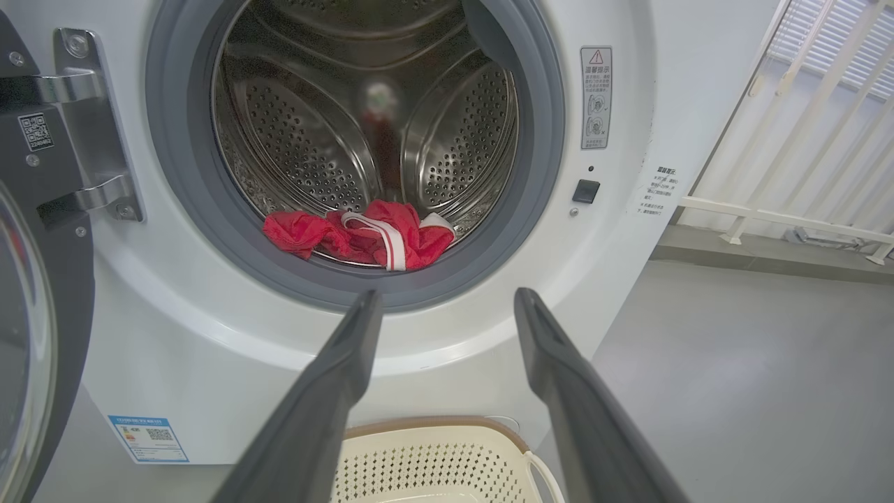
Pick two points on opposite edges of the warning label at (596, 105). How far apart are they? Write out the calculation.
Actual span ~ 8.4 cm
Opposite edges: (596, 46), (596, 149)
Apparent span = 149 - 46 = 103 px
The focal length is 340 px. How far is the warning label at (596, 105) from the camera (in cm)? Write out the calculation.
Depth = focal length * actual span / apparent span = 340 * 8.4 / 103 = 27.7 cm
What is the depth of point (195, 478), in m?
0.482
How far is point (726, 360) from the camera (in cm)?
95.7
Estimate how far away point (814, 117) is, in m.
1.303
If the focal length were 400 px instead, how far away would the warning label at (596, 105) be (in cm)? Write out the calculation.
Depth = focal length * actual span / apparent span = 400 * 8.4 / 103 = 32.6 cm
